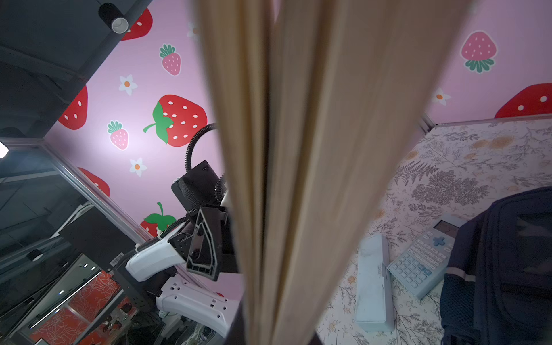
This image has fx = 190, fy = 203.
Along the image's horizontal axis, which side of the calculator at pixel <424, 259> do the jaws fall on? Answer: left
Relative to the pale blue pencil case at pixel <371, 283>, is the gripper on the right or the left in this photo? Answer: left
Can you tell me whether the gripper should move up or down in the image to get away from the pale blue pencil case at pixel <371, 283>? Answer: up
